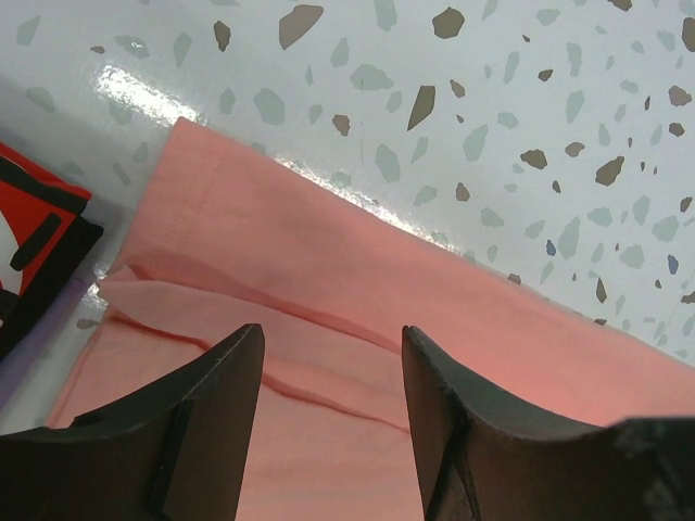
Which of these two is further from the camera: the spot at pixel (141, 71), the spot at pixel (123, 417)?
the spot at pixel (141, 71)
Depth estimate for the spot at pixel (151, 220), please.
19.1 cm
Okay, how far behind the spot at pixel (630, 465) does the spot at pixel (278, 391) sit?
19.4 cm
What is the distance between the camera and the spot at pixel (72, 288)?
19.0 cm
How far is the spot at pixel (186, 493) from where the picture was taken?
7.9 cm
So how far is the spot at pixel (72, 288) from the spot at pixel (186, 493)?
15.1 cm
